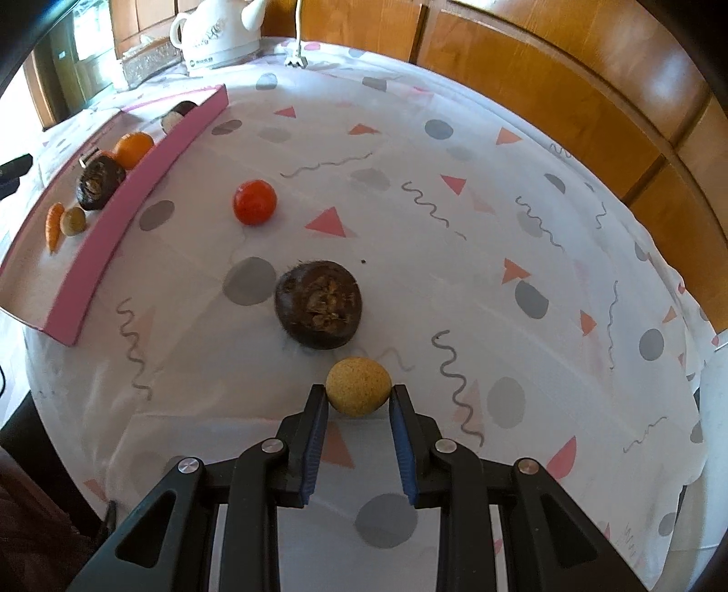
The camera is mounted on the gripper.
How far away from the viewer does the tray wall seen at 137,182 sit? roughly 0.139 meters
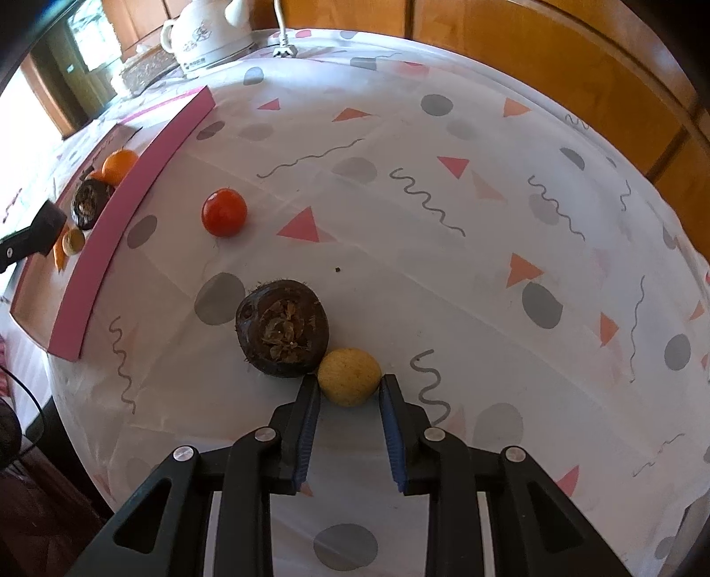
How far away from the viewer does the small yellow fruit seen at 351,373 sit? roughly 0.106 meters
